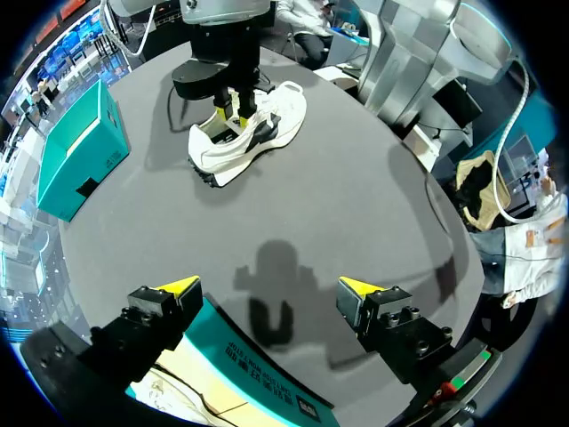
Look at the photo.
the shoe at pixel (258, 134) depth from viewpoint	309 millimetres
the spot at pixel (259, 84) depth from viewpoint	206 millimetres
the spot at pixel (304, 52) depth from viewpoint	1205 millimetres
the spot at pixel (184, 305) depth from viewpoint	78 millimetres
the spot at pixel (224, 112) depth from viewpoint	287 millimetres
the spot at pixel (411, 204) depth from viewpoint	370 millimetres
